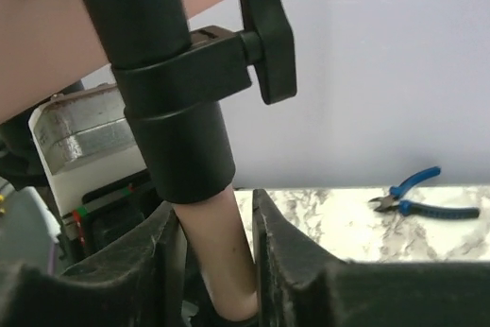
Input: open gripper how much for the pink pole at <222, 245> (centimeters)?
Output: roughly 1.6 cm
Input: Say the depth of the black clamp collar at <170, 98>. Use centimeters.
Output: roughly 8.9 cm
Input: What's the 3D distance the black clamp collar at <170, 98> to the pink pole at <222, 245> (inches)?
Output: roughly 1.8 in
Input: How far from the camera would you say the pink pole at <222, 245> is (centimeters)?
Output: roughly 10.6 cm
